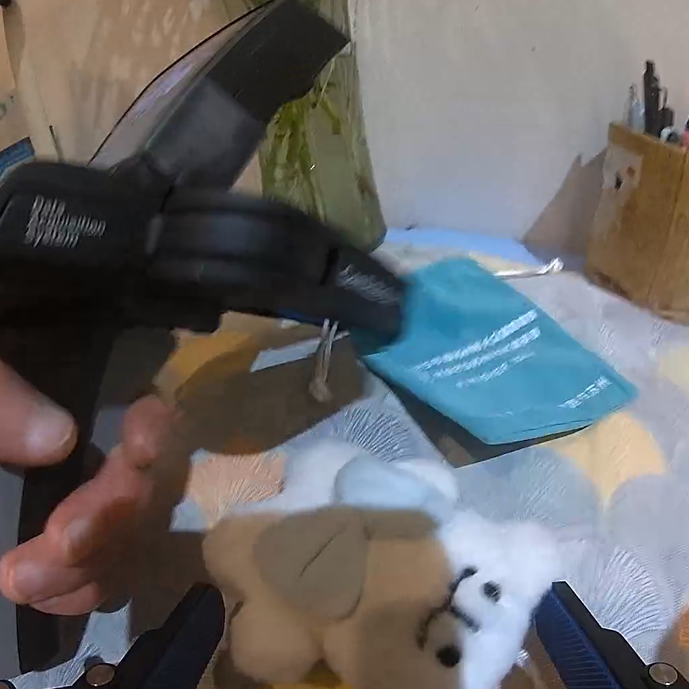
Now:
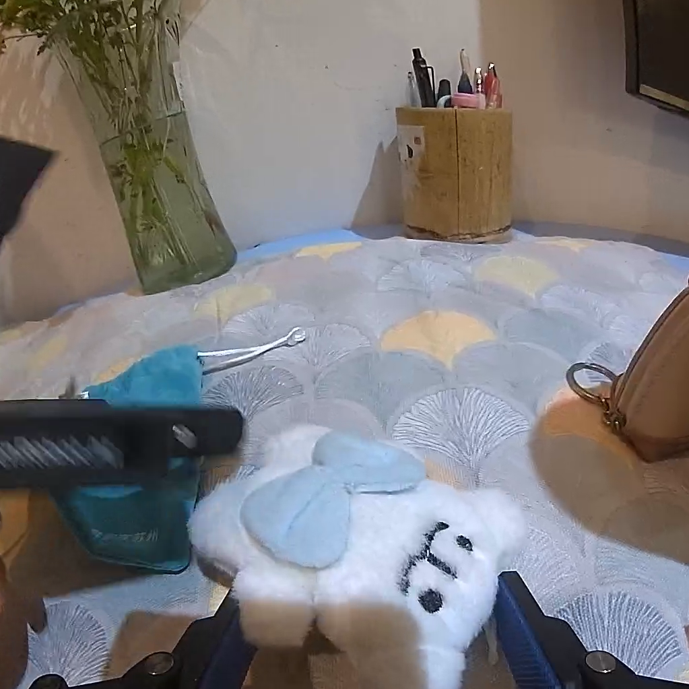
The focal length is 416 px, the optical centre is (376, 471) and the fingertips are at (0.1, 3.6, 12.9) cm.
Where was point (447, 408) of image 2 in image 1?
[586, 569]
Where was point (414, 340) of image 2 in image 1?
[573, 443]
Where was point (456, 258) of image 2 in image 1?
[641, 334]
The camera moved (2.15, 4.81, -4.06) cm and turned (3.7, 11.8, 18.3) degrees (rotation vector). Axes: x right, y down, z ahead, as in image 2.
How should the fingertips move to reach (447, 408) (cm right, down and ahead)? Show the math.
Same point in image 1: (586, 569)
Lens distortion: noticeable, but triangulation still works here
Without the rotation = (586, 569) rotated by (-3.7, -11.8, -18.3) degrees = (512, 535)
Shift in y = 535 − 408 = 127 px
Pixels from centre = 535 − 471 = 64 px
Depth = (focal length × move down − pixels from centre × move ahead) ÷ shift = (416 × 4.81 − 64 × (-4.06)) ÷ 127 = (2000.96 − (-259.84)) ÷ 127 = 2260.8 ÷ 127 = 17.8 cm
Right of the camera = (x − centre x) × depth ÷ focal length = (447 − 376) × 17.8 ÷ 416 = 3.0 cm
Down from the camera = (y − centre y) × depth ÷ focal length = (408 − 471) × 17.8 ÷ 416 = -2.7 cm
From the fingertips = (right, down, depth) − fingertips = (3.0, -2.7, 17.8) − (0.1, 3.6, 12.9) = (2.9, -6.3, 4.9) cm
Between the fingers? no
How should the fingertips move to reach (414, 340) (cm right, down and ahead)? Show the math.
Same point in image 1: (573, 443)
Lens distortion: noticeable, but triangulation still works here
Without the rotation = (573, 443) rotated by (-3.7, -11.8, -18.3) degrees = (464, 428)
Shift in y = 428 − 340 = 88 px
Pixels from centre = 428 − 471 = -43 px
Depth = (focal length × move down − pixels from centre × move ahead) ÷ shift = (416 × 4.81 − (-43) × (-4.06)) ÷ 88 = (2000.96 − 174.58) ÷ 88 = 1826.38 ÷ 88 = 20.8 cm
Right of the camera ≈ 2.0 cm
Down from the camera ≈ -6.8 cm
From the fingertips = (right, down, depth) − fingertips = (2.0, -6.8, 20.8) − (0.1, 3.6, 12.9) = (1.9, -10.4, 7.9) cm
Between the fingers? no
